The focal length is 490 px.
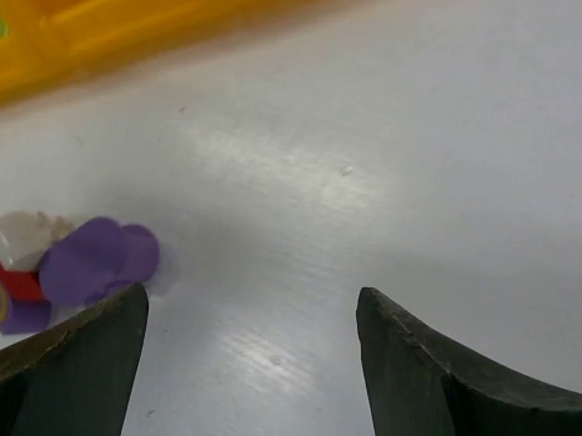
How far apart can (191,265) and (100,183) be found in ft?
0.277

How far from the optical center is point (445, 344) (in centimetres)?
9.9

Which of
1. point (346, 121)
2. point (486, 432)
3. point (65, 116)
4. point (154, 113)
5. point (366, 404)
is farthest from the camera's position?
point (65, 116)

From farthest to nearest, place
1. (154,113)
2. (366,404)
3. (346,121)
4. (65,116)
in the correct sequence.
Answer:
(65,116), (154,113), (346,121), (366,404)

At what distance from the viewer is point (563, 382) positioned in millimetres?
218

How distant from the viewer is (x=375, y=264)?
9.78 inches

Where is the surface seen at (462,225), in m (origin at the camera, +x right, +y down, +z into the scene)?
(0.082, 0.004, 0.239)

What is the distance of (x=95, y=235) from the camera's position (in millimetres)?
266

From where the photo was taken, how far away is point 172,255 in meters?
0.282

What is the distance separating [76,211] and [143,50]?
111 mm

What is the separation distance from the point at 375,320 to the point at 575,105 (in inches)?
6.85

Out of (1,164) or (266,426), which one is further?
(1,164)

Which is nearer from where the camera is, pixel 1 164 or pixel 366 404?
pixel 366 404

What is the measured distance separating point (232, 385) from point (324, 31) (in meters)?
0.200

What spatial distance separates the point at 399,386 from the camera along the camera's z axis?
101 mm

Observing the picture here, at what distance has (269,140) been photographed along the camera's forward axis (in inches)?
10.83

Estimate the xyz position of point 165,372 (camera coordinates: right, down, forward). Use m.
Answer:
(-0.072, 0.088, 0.273)

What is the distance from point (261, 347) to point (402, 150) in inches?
4.97

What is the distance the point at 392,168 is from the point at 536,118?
0.228 ft

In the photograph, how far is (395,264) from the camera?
0.246m

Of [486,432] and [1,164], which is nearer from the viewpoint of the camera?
[486,432]

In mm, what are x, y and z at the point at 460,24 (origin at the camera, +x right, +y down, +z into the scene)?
(85, -97, 254)

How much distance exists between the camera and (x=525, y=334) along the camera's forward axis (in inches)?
8.85
